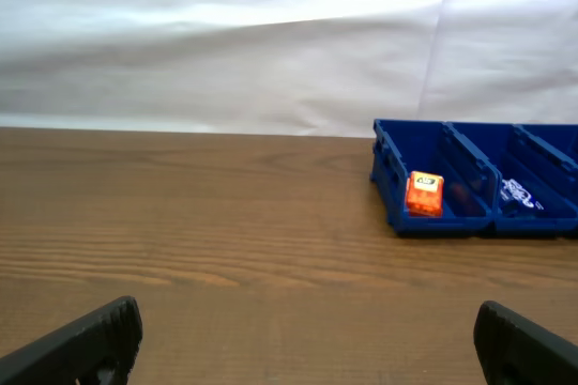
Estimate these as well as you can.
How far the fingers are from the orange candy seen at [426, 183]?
The distance separating the orange candy seen at [426, 183] from the fingertips is 13.2 in.
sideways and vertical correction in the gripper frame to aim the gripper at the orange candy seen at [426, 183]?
In the gripper's own frame, pointing the fingers straight at the orange candy seen at [426, 183] calls for a shift of 4.9 in right and 3.7 in down.
